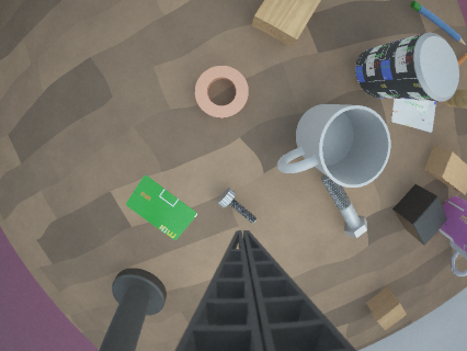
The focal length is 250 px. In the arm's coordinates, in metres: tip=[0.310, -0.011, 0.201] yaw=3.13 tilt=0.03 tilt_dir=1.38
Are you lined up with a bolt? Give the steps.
Bolt: pixel (235, 204)
Where the gripper would land: (234, 165)
Gap right in the image ≈ 0.002 m
Gap up in the image ≈ -0.045 m
Image right, in the arm's axes = (cos(yaw), sin(yaw)) = (cos(3.13), sin(3.13)) = (-1.000, 0.012)
Image up, in the arm's axes = (-sin(yaw), cos(yaw)) = (-0.012, -1.000)
Move = gap right * image right + gap up * image up = 0.002 * (-1.000, 0.012) + (-0.045) * (-0.012, -1.000) = (-0.001, 0.045) m
Goal = tip + move = (0.310, -0.011) + (-0.001, 0.045) = (0.309, 0.034) m
Length of the move = sqrt((-0.001)^2 + 0.045^2) = 0.045 m
Lined up (within 0.02 m)? 0.045 >= 0.02, so no
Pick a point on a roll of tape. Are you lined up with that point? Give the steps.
Roll of tape: pixel (213, 76)
Where the gripper would land: (234, 165)
Gap right in the image ≈ -0.025 m
Gap up in the image ≈ 0.106 m
Image right, in the arm's axes = (cos(yaw), sin(yaw)) = (cos(3.13), sin(3.13)) = (-1.000, 0.012)
Image up, in the arm's axes = (-sin(yaw), cos(yaw)) = (-0.012, -1.000)
Move = gap right * image right + gap up * image up = -0.025 * (-1.000, 0.012) + 0.106 * (-0.012, -1.000) = (0.024, -0.106) m
Goal = tip + move = (0.310, -0.011) + (0.024, -0.106) = (0.334, -0.117) m
Length of the move = sqrt(0.024^2 + (-0.106)^2) = 0.109 m
Lined up (within 0.02 m)? 0.109 >= 0.02, so no
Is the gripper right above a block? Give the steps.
Block: pixel (289, 6)
Where the gripper would land: (234, 165)
Gap right in the image ≈ 0.055 m
Gap up in the image ≈ 0.189 m
Image right, in the arm's axes = (cos(yaw), sin(yaw)) = (cos(3.13), sin(3.13)) = (-1.000, 0.012)
Image up, in the arm's axes = (-sin(yaw), cos(yaw)) = (-0.012, -1.000)
Move = gap right * image right + gap up * image up = 0.055 * (-1.000, 0.012) + 0.189 * (-0.012, -1.000) = (-0.057, -0.188) m
Goal = tip + move = (0.310, -0.011) + (-0.057, -0.188) = (0.253, -0.199) m
Length of the move = sqrt((-0.057)^2 + (-0.188)^2) = 0.196 m
Lined up (within 0.02 m)? 0.196 >= 0.02, so no
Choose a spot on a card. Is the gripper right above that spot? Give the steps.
Card: pixel (160, 207)
Where the gripper would land: (234, 165)
Gap right in the image ≈ -0.096 m
Gap up in the image ≈ -0.056 m
Image right, in the arm's axes = (cos(yaw), sin(yaw)) = (cos(3.13), sin(3.13)) = (-1.000, 0.012)
Image up, in the arm's axes = (-sin(yaw), cos(yaw)) = (-0.012, -1.000)
Move = gap right * image right + gap up * image up = -0.096 * (-1.000, 0.012) + (-0.056) * (-0.012, -1.000) = (0.097, 0.055) m
Goal = tip + move = (0.310, -0.011) + (0.097, 0.055) = (0.407, 0.044) m
Length of the move = sqrt(0.097^2 + 0.055^2) = 0.112 m
Lined up (within 0.02 m)? 0.112 >= 0.02, so no
